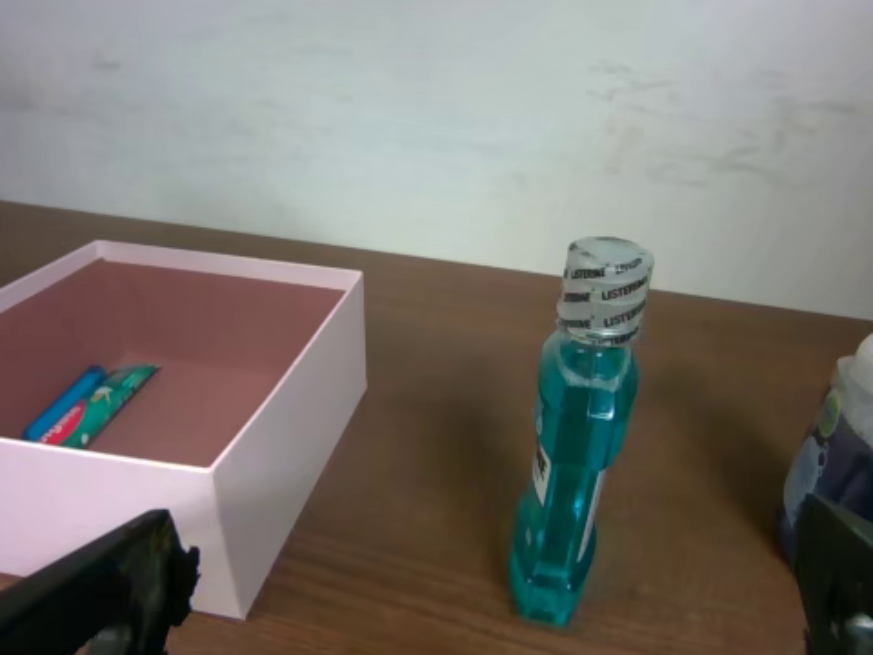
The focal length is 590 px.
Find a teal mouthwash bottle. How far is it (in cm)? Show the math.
Position in the image: (581, 437)
Endpoints: (535, 424), (625, 438)
Apparent span = √((625 − 535)² + (438 − 424)²) = 91 px
Physical span ≈ 3.4 cm
Distance from the camera = focal length × physical span / apparent span = 590 × 3.4 / 91 = 22.0 cm
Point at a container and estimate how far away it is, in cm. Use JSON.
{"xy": [279, 453], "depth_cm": 27.6}
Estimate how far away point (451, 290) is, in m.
0.585
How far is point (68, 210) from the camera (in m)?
0.720
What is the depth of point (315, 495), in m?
0.337
